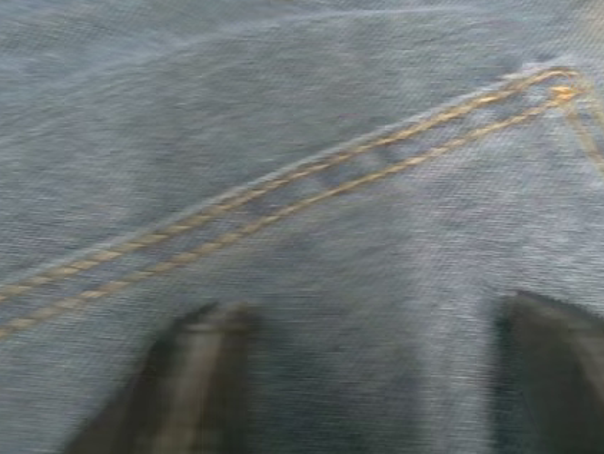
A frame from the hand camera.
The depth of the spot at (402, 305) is 10.0 cm.
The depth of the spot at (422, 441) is 8.9 cm.
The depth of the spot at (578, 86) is 11.7 cm.
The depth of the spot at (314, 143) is 11.3 cm.
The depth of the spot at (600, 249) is 10.4 cm.
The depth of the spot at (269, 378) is 9.5 cm.
